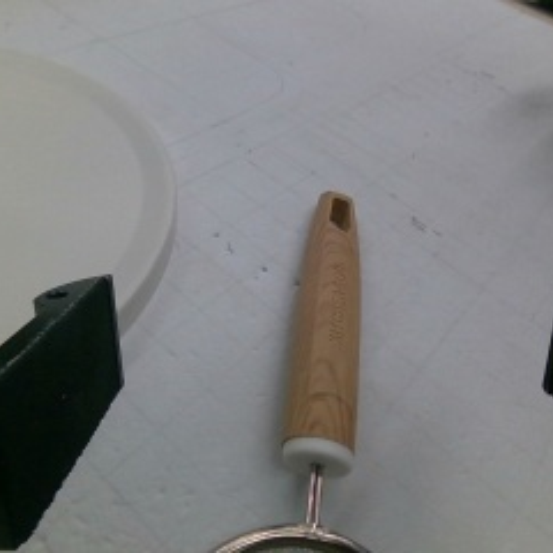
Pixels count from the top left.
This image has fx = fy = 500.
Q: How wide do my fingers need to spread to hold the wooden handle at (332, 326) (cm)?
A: 2.1
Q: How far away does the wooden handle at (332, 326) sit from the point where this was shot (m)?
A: 0.163
